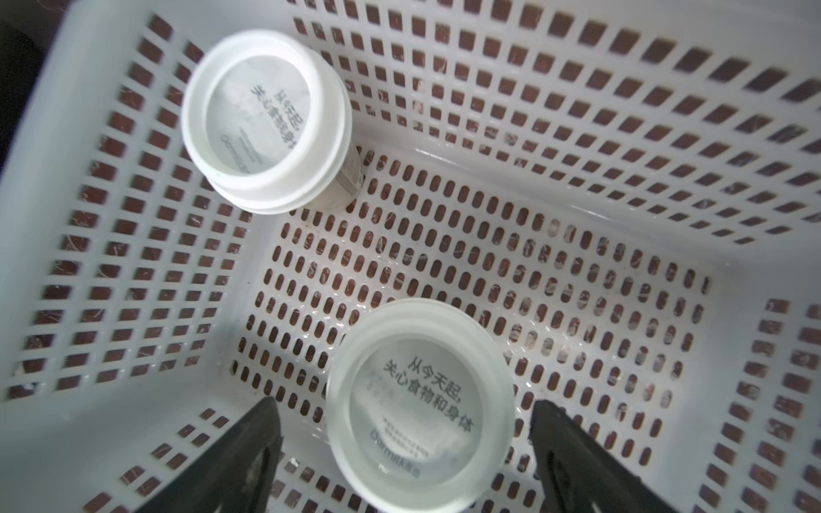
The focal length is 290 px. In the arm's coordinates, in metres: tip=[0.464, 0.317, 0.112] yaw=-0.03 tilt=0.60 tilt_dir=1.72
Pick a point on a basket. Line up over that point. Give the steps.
Basket: pixel (588, 145)
Going straight down, the gripper lands at: (408, 404)
Gap right in the picture: about 0.080 m
Gap up in the picture: about 0.101 m
Picture right, in the arm's axes = (cos(yaw), sin(yaw)) = (cos(-0.03), sin(-0.03)) = (1.000, -0.030)
Picture up, in the arm's axes = (-sin(yaw), cos(yaw)) = (0.030, 1.000)
Move = gap right * picture right + gap up * picture up = 0.080 * (1.000, -0.030) + 0.101 * (0.030, 1.000) = (0.083, 0.099) m
New position = tip + move = (0.464, 0.317) + (0.083, 0.099) = (0.547, 0.416) m
Length of the move = sqrt(0.083^2 + 0.099^2) = 0.129 m
Already lined up (within 0.02 m)? 0.129 >= 0.02, so no
